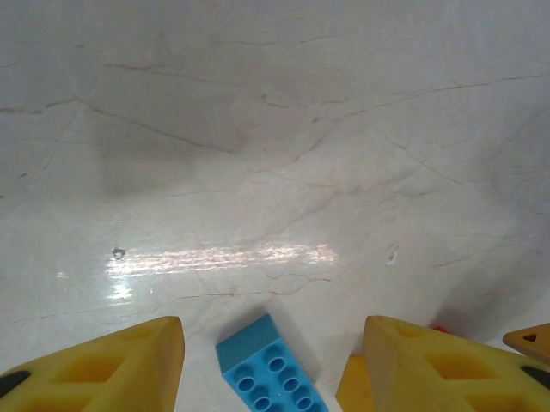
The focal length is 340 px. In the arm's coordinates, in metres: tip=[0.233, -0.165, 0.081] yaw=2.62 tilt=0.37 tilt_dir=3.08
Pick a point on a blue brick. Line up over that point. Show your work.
Blue brick: pixel (271, 373)
Where the gripper would land: (224, 246)
Error right in the picture: about 0.015 m
Error up in the picture: about -0.060 m
Picture right, in the arm's axes = (cos(yaw), sin(yaw)) = (cos(2.62), sin(2.62)) = (-0.867, 0.498)
Picture up, in the arm's axes = (-sin(yaw), cos(yaw)) = (-0.498, -0.867)
Move = error right * picture right + error up * picture up = 0.015 * (-0.867, 0.498) + (-0.060) * (-0.498, -0.867) = (0.017, 0.059) m
Goal = tip + move = (0.233, -0.165) + (0.017, 0.059) = (0.250, -0.106) m
Length of the move = sqrt(0.017^2 + 0.059^2) = 0.061 m
Lined up already (within 0.02 m)? 0.061 >= 0.02, so no
